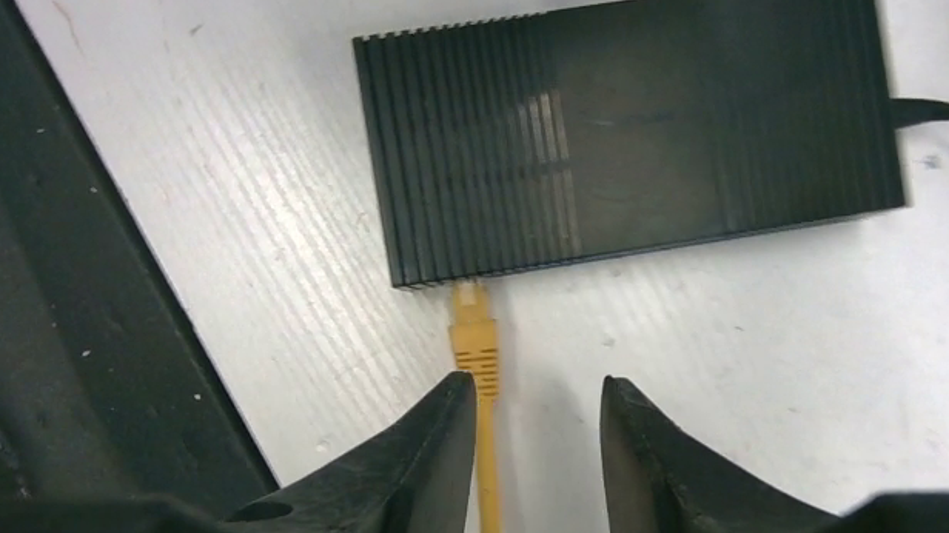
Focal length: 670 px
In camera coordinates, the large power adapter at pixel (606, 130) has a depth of 174 millimeters.
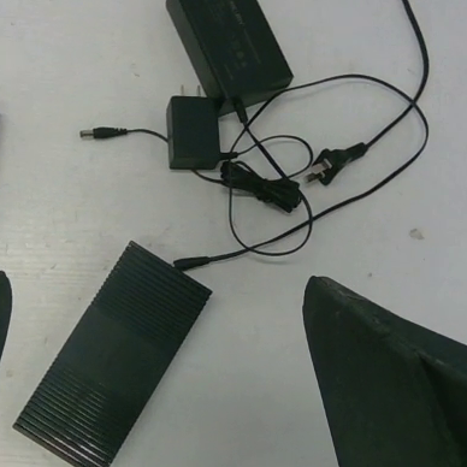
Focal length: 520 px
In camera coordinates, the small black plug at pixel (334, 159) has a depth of 390 millimeters.
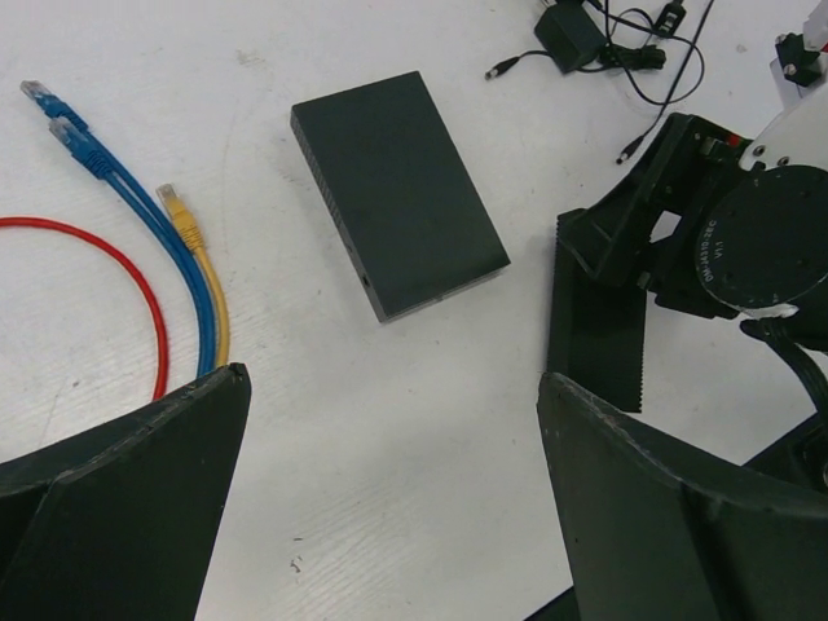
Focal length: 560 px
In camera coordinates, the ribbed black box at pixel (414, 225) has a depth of 386 millimeters.
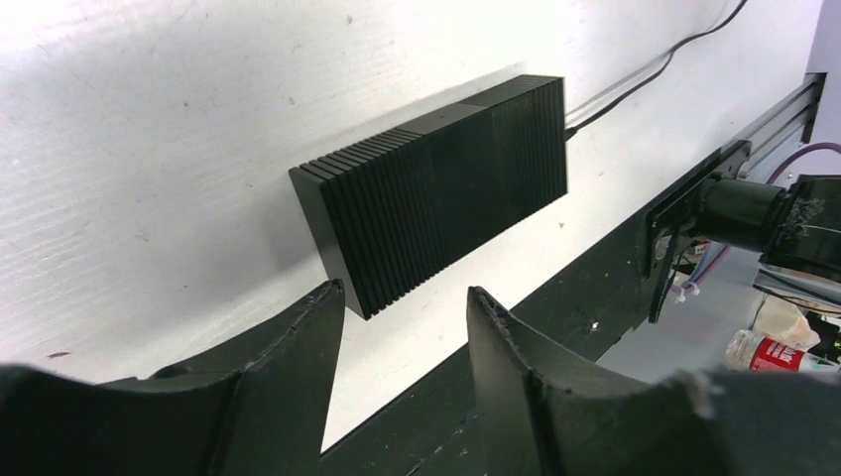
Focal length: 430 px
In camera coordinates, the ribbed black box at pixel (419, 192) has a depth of 182 millimeters.
